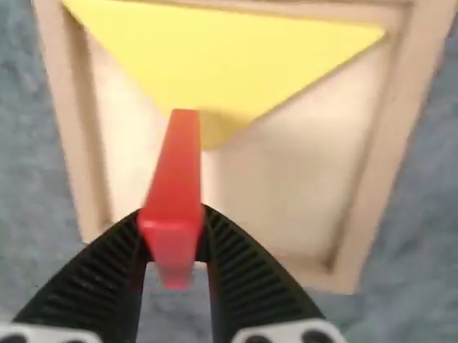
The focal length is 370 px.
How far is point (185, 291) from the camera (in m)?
0.19
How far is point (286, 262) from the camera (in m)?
0.16
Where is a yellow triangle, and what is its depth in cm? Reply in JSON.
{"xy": [229, 65], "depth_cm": 12.1}
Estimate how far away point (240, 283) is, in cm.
9.1
